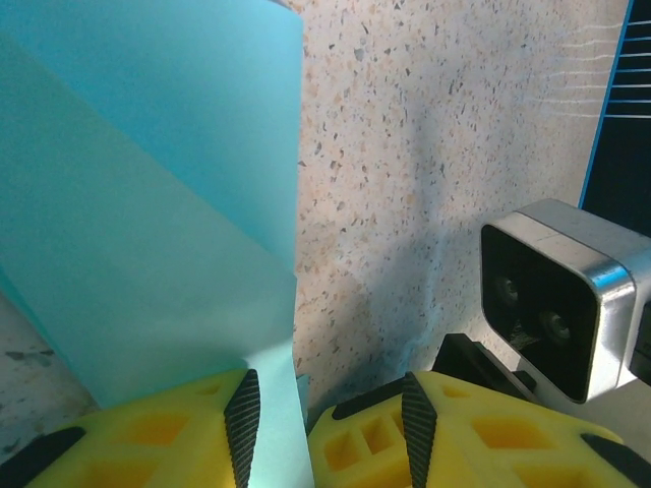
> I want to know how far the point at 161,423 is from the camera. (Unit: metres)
around 0.07 m
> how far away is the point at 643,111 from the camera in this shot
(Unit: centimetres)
around 50 cm
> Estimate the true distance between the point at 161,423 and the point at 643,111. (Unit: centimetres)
around 64 cm
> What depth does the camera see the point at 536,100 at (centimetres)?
around 25 cm
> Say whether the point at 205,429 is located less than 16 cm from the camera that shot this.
yes
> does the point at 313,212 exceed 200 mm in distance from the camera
no
